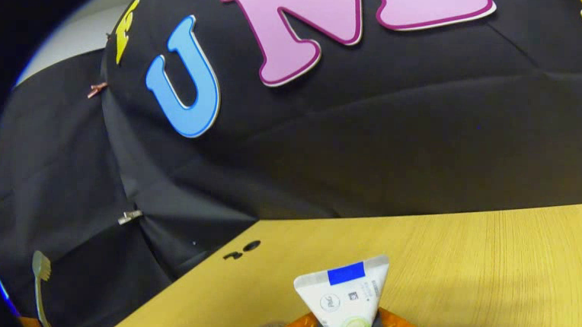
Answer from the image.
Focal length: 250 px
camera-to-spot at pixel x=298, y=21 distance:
12.4 inches
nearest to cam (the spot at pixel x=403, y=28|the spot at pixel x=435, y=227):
The spot at pixel x=403, y=28
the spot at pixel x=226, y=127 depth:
21.5 inches
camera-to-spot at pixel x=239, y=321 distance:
12.1 inches
